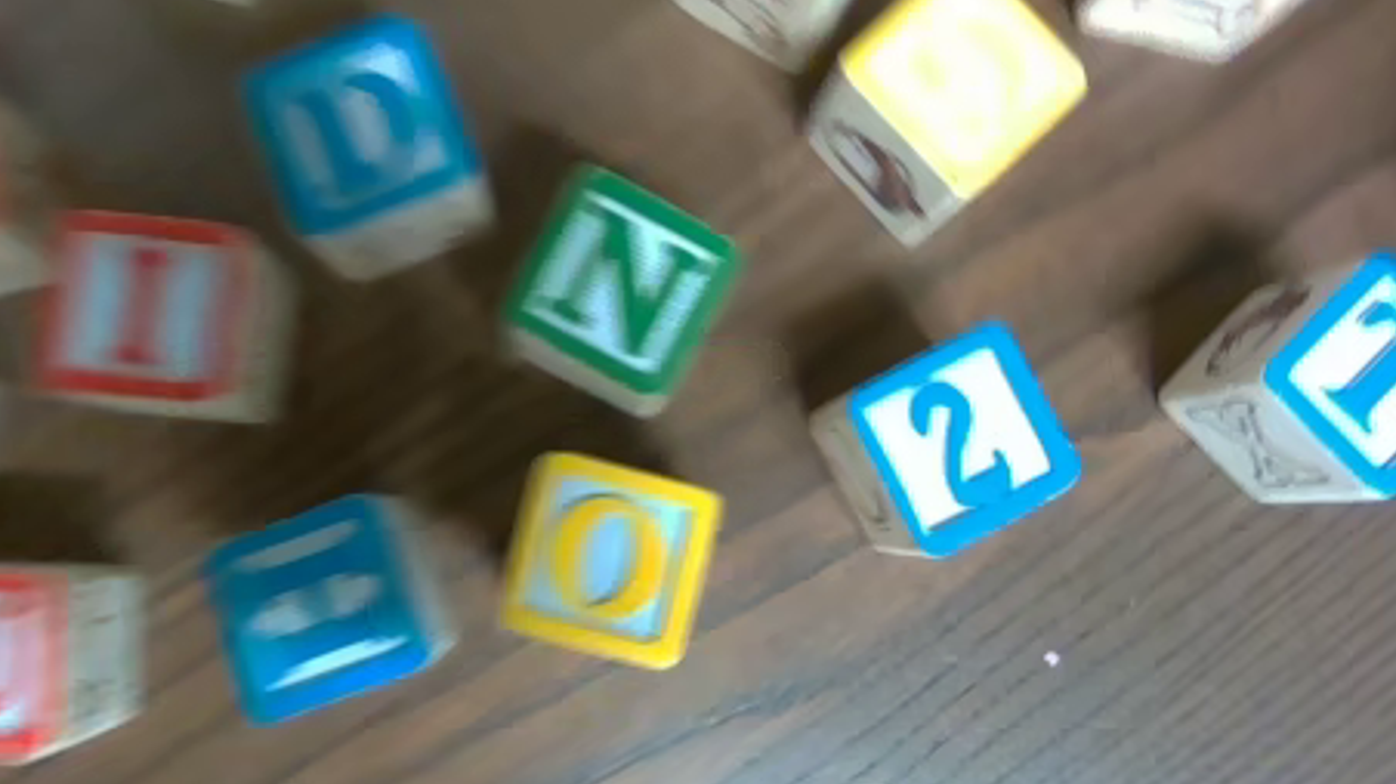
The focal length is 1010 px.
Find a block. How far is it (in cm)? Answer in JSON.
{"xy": [353, 106], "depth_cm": 16.4}
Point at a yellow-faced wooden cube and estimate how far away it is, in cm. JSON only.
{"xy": [955, 81], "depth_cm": 16.4}
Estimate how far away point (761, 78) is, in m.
0.20
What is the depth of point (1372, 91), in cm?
19.4
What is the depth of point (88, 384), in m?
0.16
